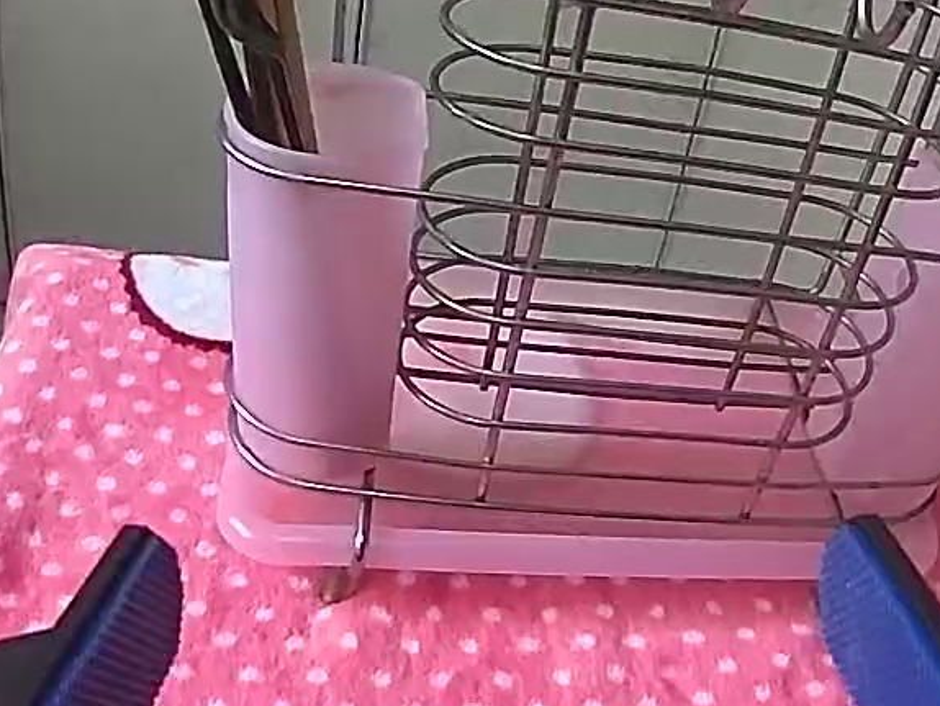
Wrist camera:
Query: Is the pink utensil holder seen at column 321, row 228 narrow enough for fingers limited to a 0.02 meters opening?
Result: No.
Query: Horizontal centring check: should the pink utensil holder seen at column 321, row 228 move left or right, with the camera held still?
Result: Right.
